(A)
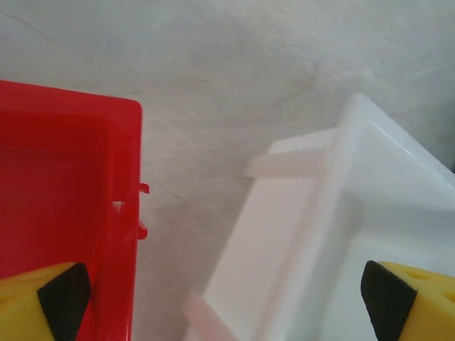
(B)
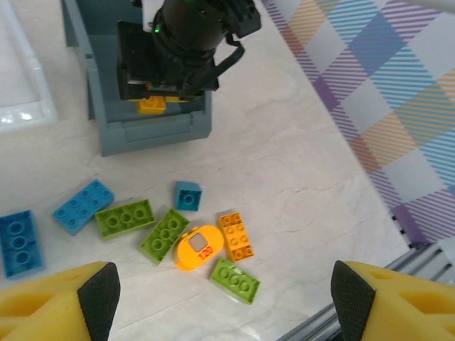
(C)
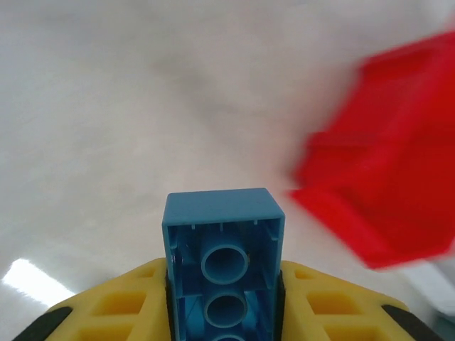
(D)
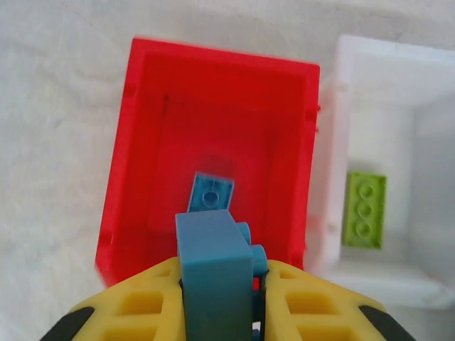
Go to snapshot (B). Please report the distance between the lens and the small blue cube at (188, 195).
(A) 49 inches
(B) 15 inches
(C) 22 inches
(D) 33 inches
(B) 15 inches
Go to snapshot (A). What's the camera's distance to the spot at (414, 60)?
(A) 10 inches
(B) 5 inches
(A) 10 inches
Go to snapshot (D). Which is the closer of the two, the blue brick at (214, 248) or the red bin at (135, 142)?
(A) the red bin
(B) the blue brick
(B) the blue brick
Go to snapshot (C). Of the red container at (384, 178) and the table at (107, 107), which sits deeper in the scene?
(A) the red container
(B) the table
(A) the red container
